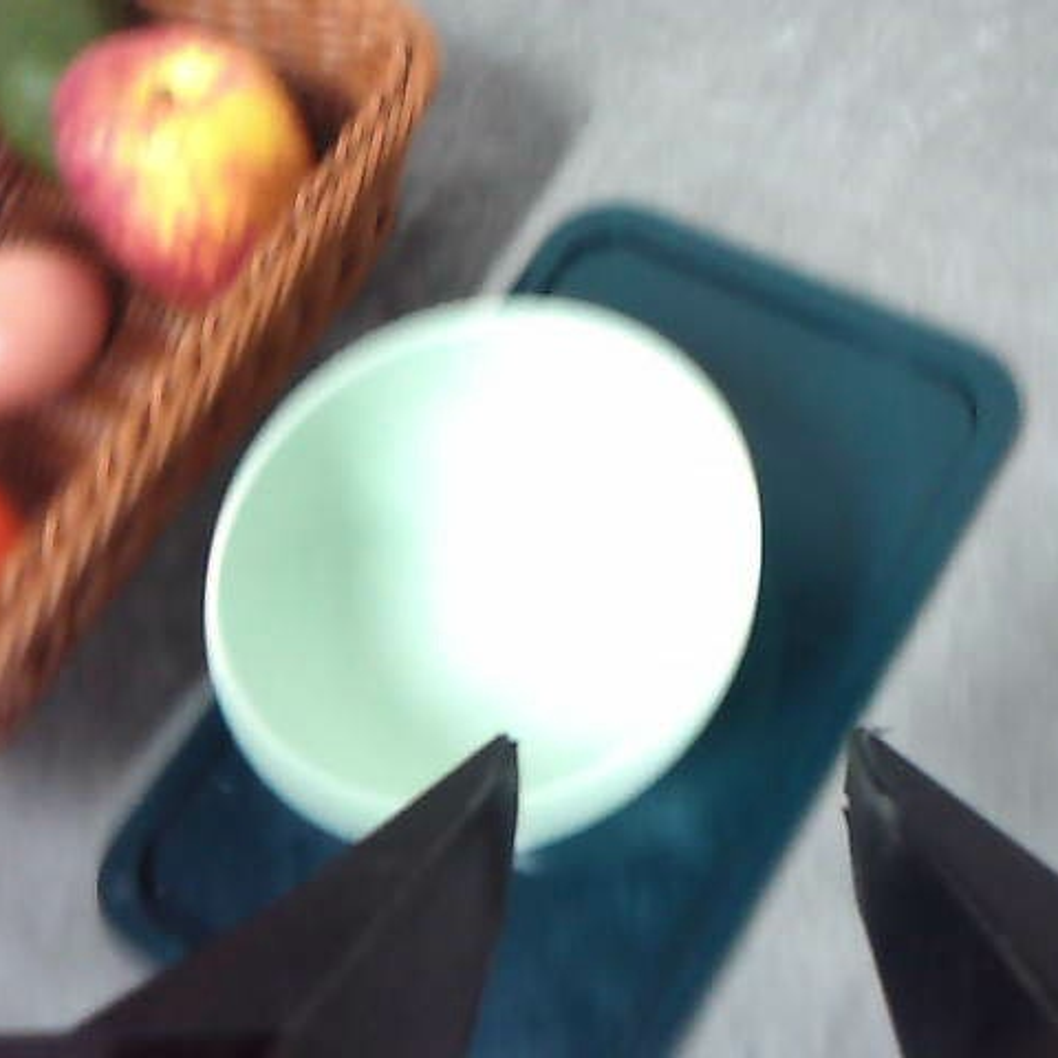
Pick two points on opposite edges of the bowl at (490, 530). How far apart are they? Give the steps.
Physical size: about 13.2 cm
Edges: (212, 553), (756, 588)
Size in the image = sqrt((756 - 212)^2 + (588 - 553)^2) = 545 px
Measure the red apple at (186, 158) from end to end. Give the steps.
Physical size: about 7.3 cm
Edges: (82, 54), (261, 233)
Size in the image = sqrt((261 - 82)^2 + (233 - 54)^2) = 253 px
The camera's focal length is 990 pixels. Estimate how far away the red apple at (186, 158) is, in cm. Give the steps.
Depth = focal length * physical size / size in the image = 990 * 7.3 / 253 = 28.6 cm
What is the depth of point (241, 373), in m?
0.298
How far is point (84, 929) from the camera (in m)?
0.279
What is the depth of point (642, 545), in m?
0.274
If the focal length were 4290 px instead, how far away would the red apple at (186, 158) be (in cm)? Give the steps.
Depth = focal length * physical size / size in the image = 4290 * 7.3 / 253 = 123.8 cm
